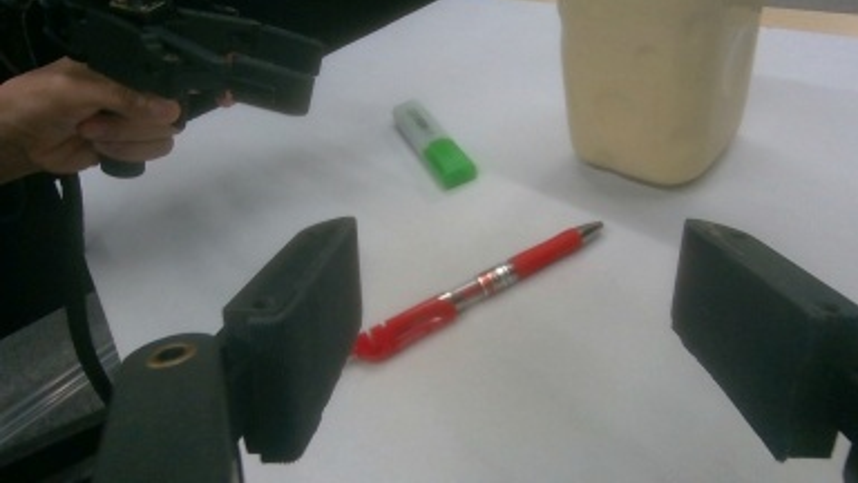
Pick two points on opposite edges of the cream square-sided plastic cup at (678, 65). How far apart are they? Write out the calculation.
True size ~ 9.7 cm
Opposite edges: (564, 65), (751, 65)
Apparent size = 751 - 564 = 187 px
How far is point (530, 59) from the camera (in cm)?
44.4
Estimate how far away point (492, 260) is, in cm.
26.0
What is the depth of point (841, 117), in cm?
29.6
